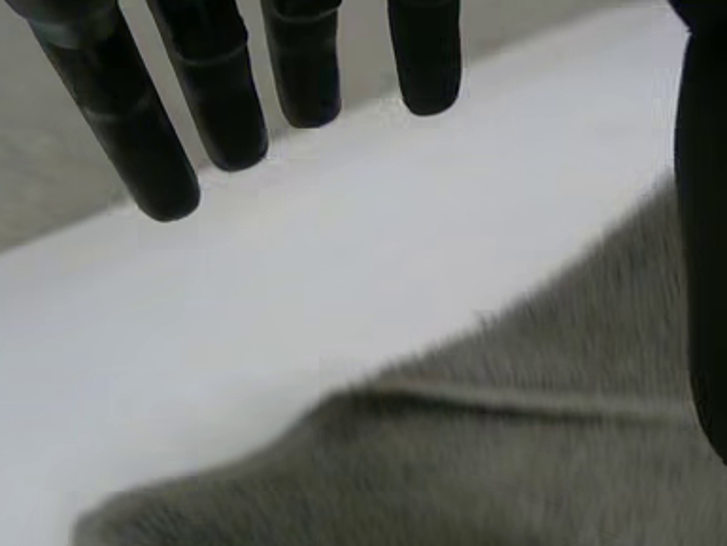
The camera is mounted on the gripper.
In this picture, how far from the camera is the point at (201, 150) in m?
=> 0.675 meters
Tell me the distance from the viewpoint to the point at (34, 46). Report lengths in m.
=> 0.604 meters
Give me the depth of the point at (97, 170). Report lengths in m.
=> 0.643 meters
